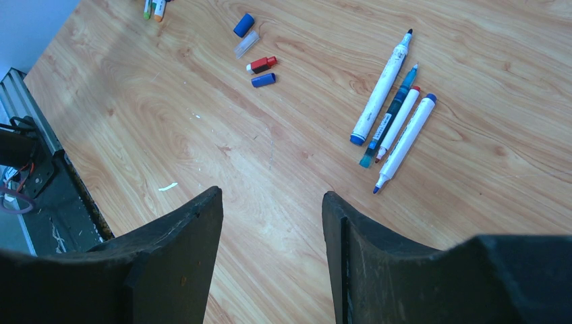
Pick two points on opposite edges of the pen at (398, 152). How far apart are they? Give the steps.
True span ≈ 11.1 cm
Edge pixels: (375, 193), (432, 94)
Span in pixels = √((432 − 375)² + (193 − 94)²) = 114 px
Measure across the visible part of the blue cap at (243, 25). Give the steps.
True span ≈ 3.3 cm
Edge pixels: (237, 34), (251, 16)
Span in pixels = √((251 − 237)² + (34 − 16)²) = 23 px
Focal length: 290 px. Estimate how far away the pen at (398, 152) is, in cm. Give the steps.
Distance = focal length × true span ÷ span in pixels = 290 × 11.1 ÷ 114 = 28.2 cm
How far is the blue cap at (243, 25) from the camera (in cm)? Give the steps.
Distance = focal length × true span ÷ span in pixels = 290 × 3.3 ÷ 23 = 41.6 cm
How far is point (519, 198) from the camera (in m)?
0.239
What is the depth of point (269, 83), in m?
0.373
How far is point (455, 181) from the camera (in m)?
0.261
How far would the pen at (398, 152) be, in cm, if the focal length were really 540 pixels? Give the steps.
Distance = focal length × true span ÷ span in pixels = 540 × 11.1 ÷ 114 = 52.6 cm
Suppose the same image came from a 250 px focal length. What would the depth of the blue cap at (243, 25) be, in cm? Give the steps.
Distance = focal length × true span ÷ span in pixels = 250 × 3.3 ÷ 23 = 35.9 cm
